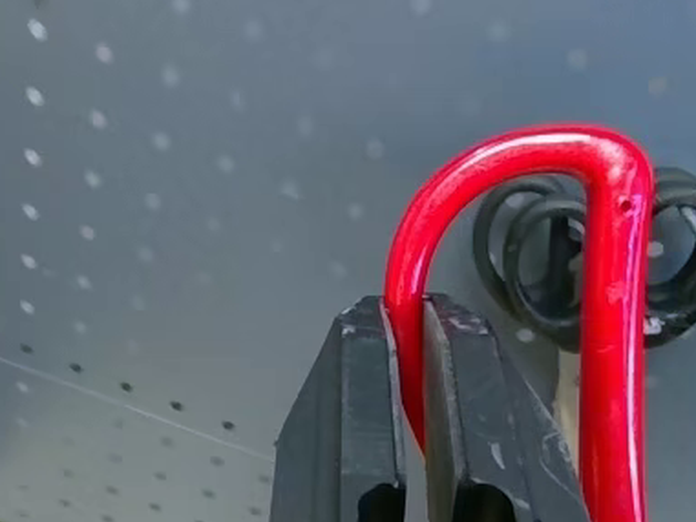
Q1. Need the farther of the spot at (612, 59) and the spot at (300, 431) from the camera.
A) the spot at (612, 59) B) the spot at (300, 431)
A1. A) the spot at (612, 59)

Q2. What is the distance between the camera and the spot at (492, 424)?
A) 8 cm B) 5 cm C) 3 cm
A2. A) 8 cm

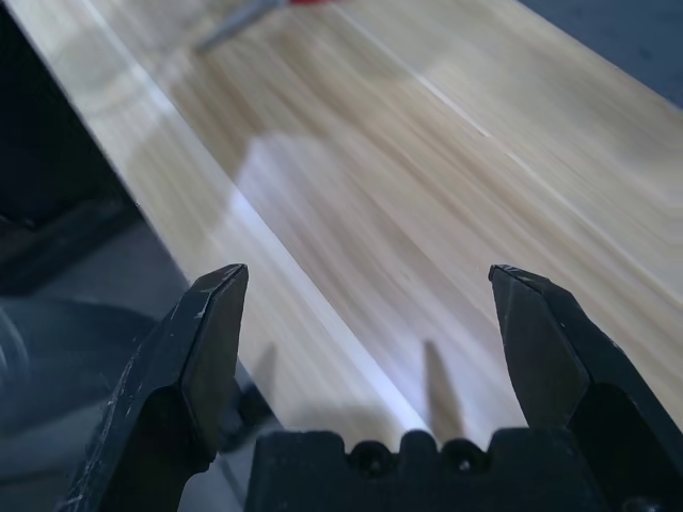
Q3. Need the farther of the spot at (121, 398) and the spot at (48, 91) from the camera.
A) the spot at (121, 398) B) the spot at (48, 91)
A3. B) the spot at (48, 91)

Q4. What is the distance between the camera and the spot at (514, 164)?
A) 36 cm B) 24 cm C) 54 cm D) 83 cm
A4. B) 24 cm

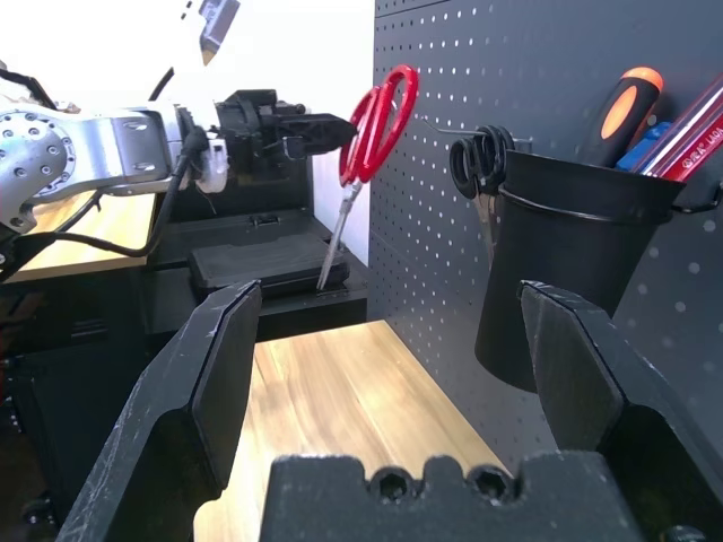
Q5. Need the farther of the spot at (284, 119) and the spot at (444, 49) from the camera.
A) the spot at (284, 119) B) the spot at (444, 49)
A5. B) the spot at (444, 49)

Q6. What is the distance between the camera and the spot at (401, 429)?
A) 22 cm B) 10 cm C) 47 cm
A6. C) 47 cm

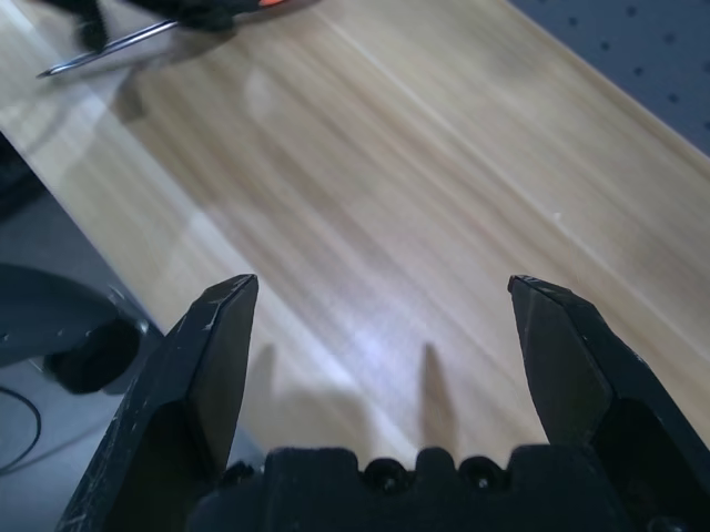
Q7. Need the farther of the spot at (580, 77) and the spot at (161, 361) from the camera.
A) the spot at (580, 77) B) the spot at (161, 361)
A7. A) the spot at (580, 77)

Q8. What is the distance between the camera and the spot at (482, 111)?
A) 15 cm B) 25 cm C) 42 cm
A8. B) 25 cm

